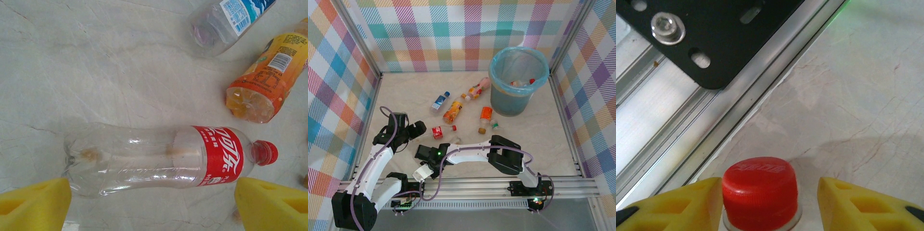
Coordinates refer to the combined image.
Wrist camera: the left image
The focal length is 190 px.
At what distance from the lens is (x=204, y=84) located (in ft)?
0.817

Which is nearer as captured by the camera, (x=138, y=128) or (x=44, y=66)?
(x=44, y=66)

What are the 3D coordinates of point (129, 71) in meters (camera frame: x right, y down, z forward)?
(-0.024, -0.049, 0.209)

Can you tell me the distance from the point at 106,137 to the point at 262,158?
0.190 metres

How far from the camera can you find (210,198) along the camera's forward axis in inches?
9.51

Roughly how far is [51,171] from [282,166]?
13.06 inches

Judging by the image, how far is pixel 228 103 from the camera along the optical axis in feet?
0.824

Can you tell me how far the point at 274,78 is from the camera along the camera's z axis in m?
0.216

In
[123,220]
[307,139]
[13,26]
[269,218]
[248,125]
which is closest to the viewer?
[269,218]

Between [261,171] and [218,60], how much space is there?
17.8cm

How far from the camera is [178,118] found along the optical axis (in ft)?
0.755

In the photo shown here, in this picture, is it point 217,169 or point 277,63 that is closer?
point 217,169

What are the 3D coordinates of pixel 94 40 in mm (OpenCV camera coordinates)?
(-59, -79, 196)

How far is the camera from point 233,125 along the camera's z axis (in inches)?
10.44

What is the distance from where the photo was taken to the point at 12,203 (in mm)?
69

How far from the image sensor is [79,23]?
0.627 feet

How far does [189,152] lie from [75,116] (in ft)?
0.372

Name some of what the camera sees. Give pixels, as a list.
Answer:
- clear red-label bottle (159, 159)
